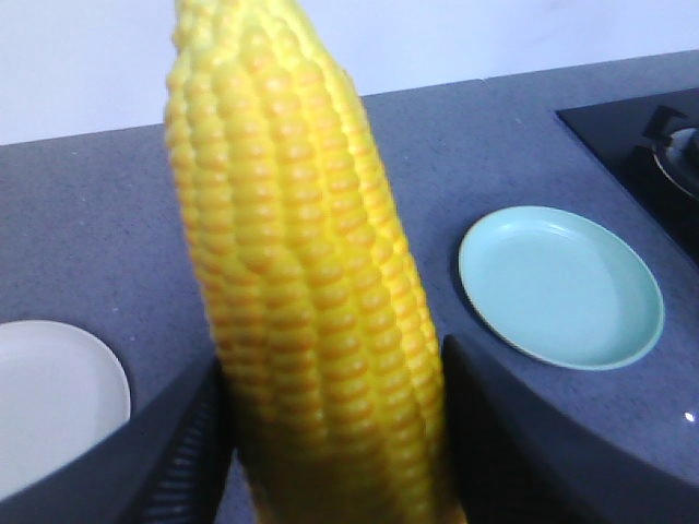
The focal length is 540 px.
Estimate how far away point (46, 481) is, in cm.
6.7
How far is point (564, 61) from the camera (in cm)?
84.4
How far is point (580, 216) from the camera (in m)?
0.595
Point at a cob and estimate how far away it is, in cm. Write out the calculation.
Location: (323, 335)
Edges: (202, 290), (406, 240)
Apparent size = sqrt((406 - 202)^2 + (290 - 240)^2) = 210 px
Physical size ≈ 3.9 cm
Depth = focal length * physical size / apparent size = 540 * 3.9 / 210 = 10.0 cm
